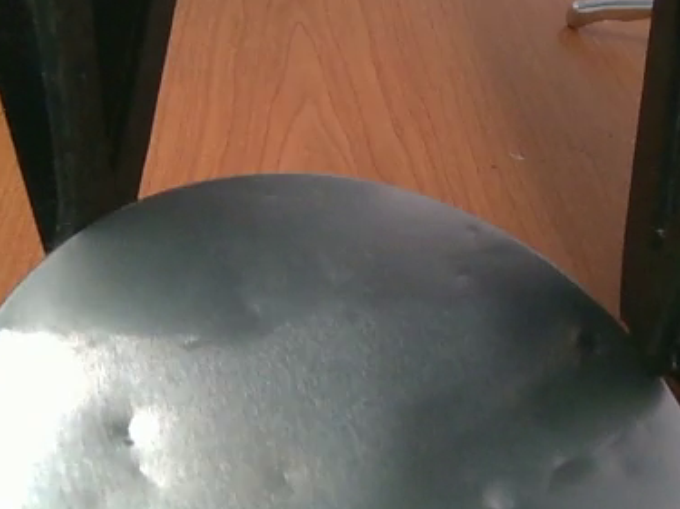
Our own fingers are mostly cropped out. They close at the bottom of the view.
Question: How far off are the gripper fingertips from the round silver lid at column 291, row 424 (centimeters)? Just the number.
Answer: 2.6

